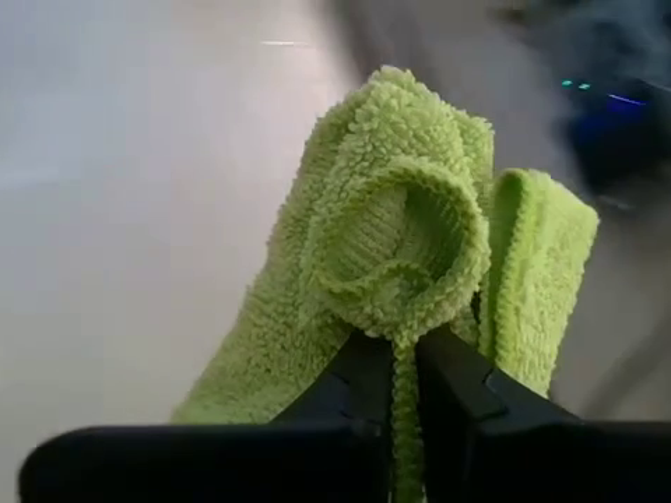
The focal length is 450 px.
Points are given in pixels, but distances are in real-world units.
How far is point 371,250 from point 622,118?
2777mm

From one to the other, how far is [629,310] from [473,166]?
2970 millimetres

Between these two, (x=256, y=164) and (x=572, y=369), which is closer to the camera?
(x=256, y=164)

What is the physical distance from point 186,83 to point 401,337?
305 millimetres

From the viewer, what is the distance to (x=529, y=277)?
102 millimetres

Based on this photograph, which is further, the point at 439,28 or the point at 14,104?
the point at 439,28

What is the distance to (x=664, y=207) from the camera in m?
3.30

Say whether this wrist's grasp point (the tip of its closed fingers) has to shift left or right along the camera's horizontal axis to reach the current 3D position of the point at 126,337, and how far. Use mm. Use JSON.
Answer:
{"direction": "left", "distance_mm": 133}

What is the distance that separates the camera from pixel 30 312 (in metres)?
0.24

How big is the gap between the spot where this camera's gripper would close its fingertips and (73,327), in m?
0.21

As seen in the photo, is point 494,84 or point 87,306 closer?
point 87,306

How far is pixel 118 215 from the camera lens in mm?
278

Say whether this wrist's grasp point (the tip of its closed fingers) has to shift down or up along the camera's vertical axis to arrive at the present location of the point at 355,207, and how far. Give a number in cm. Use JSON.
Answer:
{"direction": "up", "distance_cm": 2.8}

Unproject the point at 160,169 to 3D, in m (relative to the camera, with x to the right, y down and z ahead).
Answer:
(-0.114, -0.053, 0.302)

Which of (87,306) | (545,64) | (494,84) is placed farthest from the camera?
(545,64)

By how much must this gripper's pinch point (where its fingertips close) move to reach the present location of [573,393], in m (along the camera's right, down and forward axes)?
(1.060, 0.621, 1.885)

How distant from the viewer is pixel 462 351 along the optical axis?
8.2 cm

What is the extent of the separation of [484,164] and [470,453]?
0.232 feet

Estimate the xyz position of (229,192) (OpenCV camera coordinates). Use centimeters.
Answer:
(-7.4, -4.2, 32.6)

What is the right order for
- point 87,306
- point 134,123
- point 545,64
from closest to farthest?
point 87,306 → point 134,123 → point 545,64

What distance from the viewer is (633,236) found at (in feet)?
9.45

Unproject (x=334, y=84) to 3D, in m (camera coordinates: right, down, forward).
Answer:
(0.000, -0.154, 0.419)

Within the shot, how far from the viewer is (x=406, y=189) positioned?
9.5 cm

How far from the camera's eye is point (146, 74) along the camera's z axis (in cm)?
31.7

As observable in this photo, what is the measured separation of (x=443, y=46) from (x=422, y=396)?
95.21 inches

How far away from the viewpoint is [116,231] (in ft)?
0.90

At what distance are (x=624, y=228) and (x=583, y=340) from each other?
3.606ft
